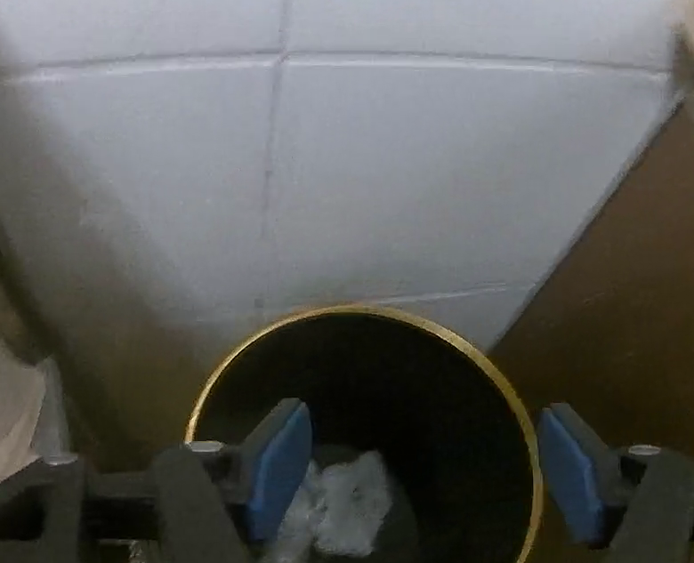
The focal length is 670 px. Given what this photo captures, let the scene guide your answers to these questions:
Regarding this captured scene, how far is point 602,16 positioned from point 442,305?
0.287m

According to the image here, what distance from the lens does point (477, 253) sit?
470 millimetres

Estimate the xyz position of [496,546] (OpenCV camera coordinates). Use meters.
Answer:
(0.099, 0.183, 0.423)

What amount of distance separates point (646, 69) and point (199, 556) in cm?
34.5

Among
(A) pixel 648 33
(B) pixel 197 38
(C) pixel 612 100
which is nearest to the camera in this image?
(B) pixel 197 38

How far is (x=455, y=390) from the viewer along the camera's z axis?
46.7 centimetres

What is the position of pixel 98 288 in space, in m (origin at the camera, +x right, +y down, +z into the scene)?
(-0.165, 0.005, 0.420)

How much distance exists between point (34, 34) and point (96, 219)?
0.434 ft

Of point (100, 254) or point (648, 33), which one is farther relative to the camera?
point (100, 254)

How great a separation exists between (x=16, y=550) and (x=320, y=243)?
361mm

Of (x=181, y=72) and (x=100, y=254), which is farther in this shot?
(x=100, y=254)

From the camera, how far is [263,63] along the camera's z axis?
28.9 centimetres

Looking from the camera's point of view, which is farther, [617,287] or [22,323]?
[617,287]

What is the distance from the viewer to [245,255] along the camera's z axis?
422 millimetres

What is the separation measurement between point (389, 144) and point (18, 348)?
0.875ft

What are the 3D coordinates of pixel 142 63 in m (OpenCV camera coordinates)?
(-0.092, -0.095, 0.275)

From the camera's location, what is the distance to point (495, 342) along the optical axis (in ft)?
2.023

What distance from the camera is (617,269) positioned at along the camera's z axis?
41.6 cm

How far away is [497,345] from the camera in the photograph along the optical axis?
2.006 feet

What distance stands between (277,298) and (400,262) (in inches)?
3.62

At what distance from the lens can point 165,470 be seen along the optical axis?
0.314ft

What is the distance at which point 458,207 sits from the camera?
0.416m

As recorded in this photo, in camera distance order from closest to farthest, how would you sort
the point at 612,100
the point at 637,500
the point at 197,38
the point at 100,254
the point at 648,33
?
the point at 637,500
the point at 197,38
the point at 648,33
the point at 612,100
the point at 100,254
